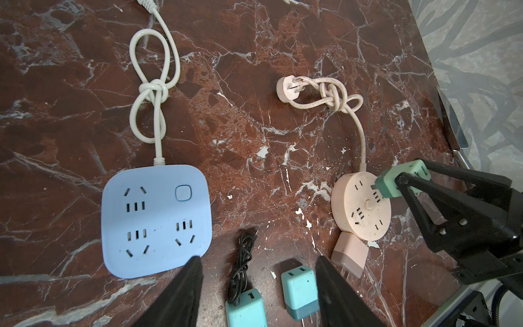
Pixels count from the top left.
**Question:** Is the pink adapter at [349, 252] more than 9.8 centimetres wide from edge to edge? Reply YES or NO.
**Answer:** NO

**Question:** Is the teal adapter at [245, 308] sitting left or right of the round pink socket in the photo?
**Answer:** left

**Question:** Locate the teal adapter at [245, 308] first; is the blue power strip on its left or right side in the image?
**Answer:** left

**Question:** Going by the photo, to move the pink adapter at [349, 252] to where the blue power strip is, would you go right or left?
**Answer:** left

